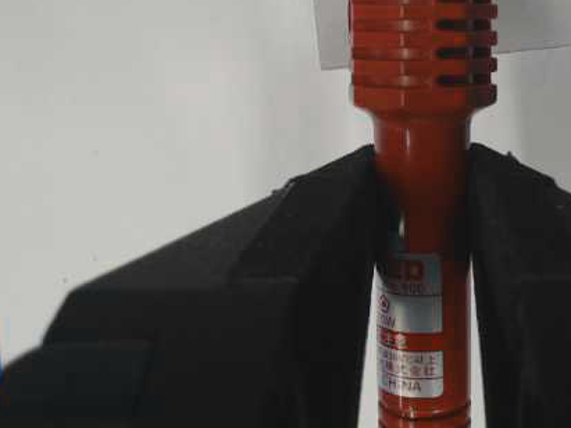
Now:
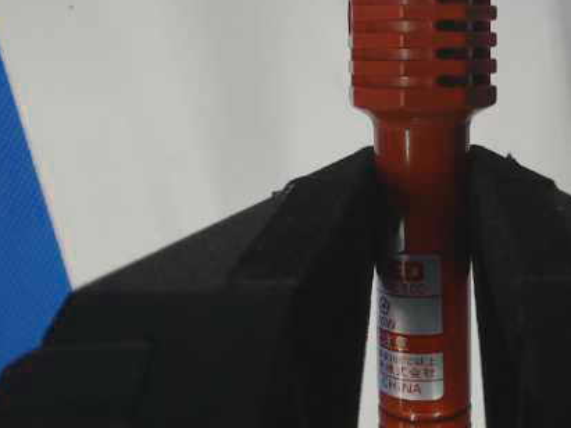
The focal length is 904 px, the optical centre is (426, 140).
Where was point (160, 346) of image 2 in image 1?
on the gripper
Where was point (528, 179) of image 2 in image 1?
on the gripper
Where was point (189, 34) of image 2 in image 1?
hidden
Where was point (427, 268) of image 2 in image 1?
moved
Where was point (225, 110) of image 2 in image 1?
hidden
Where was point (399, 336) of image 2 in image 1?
moved
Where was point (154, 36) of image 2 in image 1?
hidden
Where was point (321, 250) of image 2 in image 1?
on the gripper
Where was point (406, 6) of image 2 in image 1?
moved
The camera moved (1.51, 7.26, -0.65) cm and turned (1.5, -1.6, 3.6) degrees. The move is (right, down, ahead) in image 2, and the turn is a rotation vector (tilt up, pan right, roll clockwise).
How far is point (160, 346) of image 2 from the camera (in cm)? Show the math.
Match in image 1: it moves with the camera, so can't triangulate
Depth by eye ≈ 7.2 cm
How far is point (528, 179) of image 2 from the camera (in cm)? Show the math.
Match in image 1: it moves with the camera, so can't triangulate
Depth by eye ≈ 12.5 cm
